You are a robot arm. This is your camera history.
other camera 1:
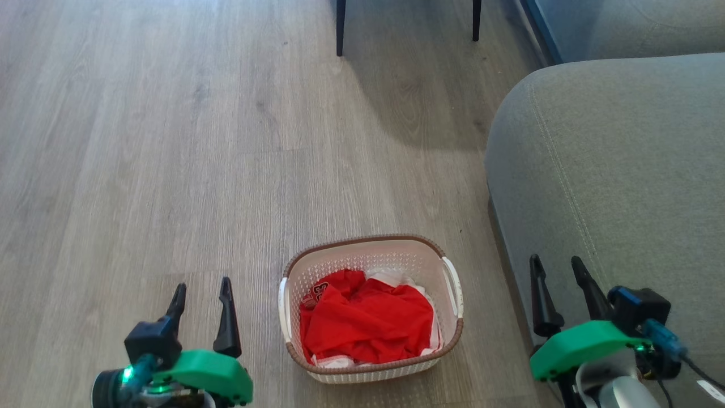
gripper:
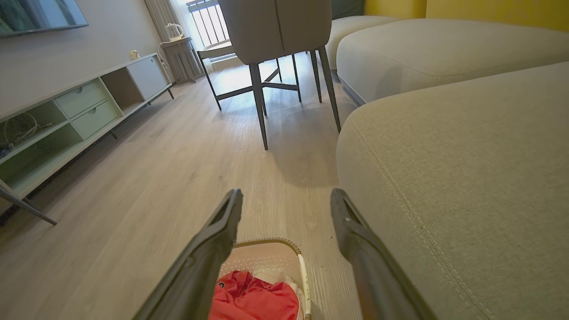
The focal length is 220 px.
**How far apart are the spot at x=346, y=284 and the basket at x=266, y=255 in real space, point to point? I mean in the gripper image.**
approx. 8.1 in

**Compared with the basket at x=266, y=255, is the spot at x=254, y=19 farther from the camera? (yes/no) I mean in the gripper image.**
yes

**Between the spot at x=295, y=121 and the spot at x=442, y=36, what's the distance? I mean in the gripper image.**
approx. 31.3 in

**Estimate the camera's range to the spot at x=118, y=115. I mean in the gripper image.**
approx. 70.7 in

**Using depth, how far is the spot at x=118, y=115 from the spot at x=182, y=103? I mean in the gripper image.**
approx. 27.9 in

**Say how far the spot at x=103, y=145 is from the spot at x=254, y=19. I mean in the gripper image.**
approx. 73.7 in

